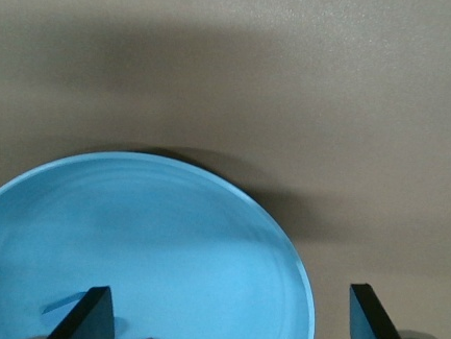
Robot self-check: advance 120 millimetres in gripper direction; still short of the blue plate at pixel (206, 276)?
No.
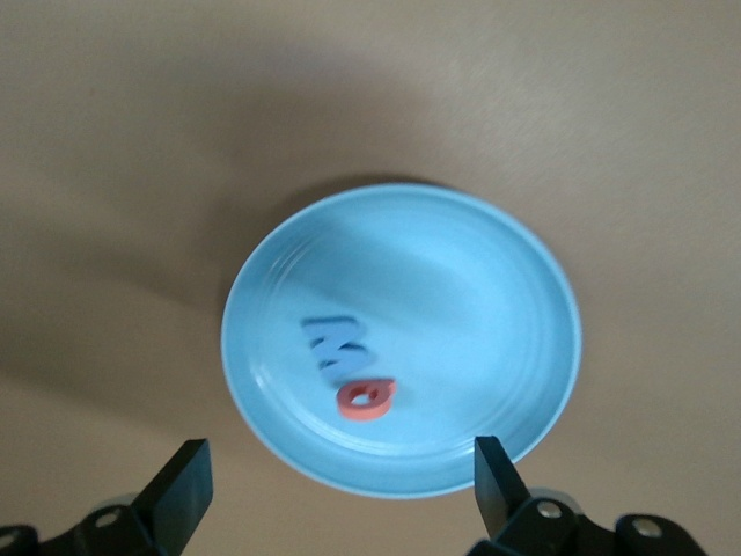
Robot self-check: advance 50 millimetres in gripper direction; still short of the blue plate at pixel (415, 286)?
Yes.
